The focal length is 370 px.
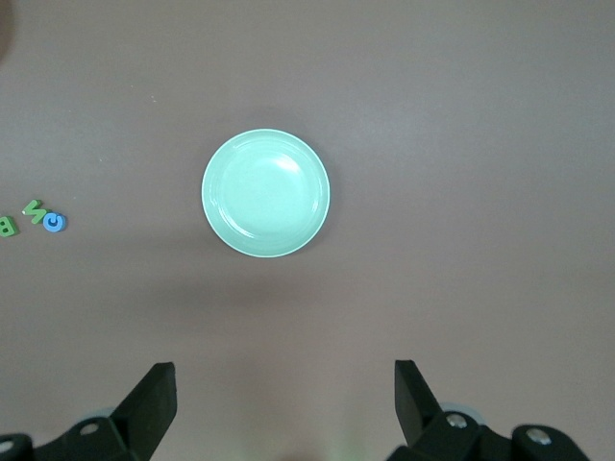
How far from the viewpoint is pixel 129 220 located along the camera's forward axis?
1.993 ft

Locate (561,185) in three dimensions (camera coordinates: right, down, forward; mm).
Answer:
(406, -75, 594)

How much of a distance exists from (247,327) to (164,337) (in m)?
0.14

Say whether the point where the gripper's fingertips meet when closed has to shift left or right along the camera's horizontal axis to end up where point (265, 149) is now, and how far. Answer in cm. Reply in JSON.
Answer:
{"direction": "left", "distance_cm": 5.8}

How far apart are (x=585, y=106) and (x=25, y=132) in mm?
885

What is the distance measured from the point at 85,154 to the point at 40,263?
7.97 inches

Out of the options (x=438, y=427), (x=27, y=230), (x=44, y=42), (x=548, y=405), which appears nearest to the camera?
(x=438, y=427)

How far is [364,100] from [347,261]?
25.8cm

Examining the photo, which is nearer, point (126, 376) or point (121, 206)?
point (121, 206)

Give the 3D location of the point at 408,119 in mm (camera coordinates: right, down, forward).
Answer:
(155, -176, 581)

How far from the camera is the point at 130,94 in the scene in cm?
57.8

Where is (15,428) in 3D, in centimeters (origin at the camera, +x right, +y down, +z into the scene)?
(-52.9, 35.4, 66.5)

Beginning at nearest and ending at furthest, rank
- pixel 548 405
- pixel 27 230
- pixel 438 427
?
1. pixel 438 427
2. pixel 27 230
3. pixel 548 405

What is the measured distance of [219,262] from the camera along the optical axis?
61.7 cm

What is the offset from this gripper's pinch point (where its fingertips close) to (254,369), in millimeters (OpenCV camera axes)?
(-86, 179, 481)

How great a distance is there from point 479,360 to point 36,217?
0.78 m

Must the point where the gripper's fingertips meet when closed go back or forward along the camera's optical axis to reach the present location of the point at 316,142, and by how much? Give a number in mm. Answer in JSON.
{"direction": "forward", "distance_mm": 424}

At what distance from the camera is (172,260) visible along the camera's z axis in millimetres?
617

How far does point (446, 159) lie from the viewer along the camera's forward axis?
0.59 metres

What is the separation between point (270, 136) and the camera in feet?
1.88

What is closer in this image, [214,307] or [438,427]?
[438,427]

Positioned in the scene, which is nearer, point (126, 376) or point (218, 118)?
point (218, 118)

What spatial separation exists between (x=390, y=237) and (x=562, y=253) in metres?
0.29

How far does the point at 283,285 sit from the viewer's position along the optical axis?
623 millimetres

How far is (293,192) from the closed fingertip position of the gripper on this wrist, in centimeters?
45.1

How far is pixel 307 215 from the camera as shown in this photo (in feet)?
1.97

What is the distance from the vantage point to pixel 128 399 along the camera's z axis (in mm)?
119
